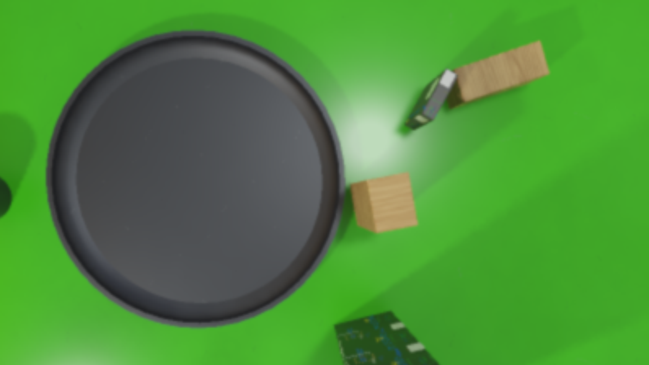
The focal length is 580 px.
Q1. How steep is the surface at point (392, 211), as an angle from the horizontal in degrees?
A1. 0

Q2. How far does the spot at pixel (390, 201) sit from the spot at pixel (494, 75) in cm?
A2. 16.4

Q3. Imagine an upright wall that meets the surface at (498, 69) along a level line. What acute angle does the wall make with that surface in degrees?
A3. 90

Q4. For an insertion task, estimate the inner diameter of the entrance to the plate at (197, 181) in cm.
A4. 25.3

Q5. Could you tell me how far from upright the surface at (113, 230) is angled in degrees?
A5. 90

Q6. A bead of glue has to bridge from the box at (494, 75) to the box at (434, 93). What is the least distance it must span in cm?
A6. 0.7

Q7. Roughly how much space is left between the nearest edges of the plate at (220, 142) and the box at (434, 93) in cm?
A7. 6.4

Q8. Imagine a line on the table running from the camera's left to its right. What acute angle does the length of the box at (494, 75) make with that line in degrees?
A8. 18

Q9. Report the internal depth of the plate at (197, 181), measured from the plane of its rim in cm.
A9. 1.7

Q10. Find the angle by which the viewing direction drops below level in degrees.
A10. 86

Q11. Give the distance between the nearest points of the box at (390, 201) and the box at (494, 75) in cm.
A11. 8.8

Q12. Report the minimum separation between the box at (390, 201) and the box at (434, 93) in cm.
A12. 5.2

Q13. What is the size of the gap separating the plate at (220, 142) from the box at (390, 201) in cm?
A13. 0.6

